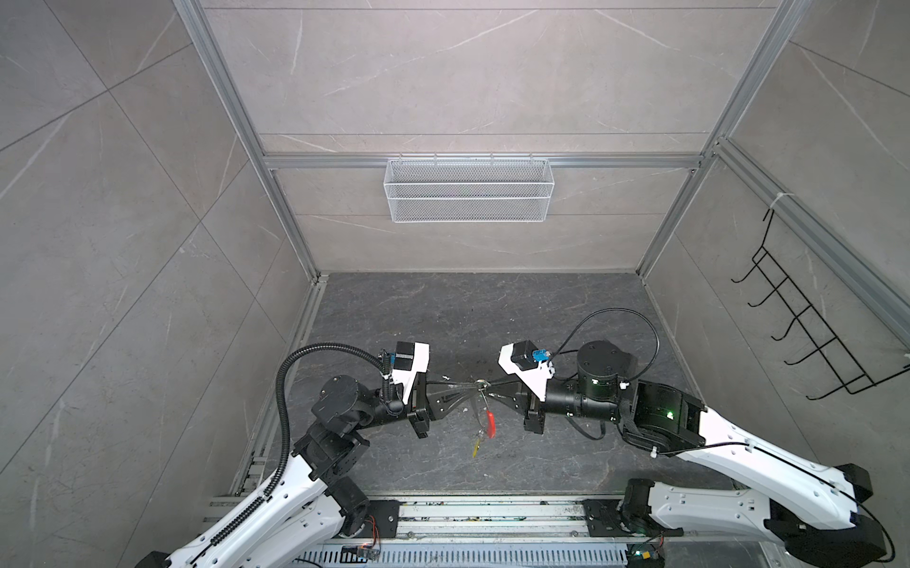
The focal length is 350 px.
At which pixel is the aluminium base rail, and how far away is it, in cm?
(421, 517), 76.4 cm
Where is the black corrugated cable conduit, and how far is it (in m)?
(322, 346), 0.428 m
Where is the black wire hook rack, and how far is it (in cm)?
(786, 290), 73.4 cm
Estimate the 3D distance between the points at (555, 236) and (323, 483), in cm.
95.7
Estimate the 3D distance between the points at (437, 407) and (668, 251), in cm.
102.2
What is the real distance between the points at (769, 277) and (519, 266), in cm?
68.6
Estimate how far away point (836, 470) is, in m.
0.416
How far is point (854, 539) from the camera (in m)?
0.381
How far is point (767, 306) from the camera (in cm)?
78.2
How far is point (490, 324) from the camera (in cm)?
108.8
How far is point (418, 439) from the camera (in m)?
0.865
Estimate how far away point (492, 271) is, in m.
1.241
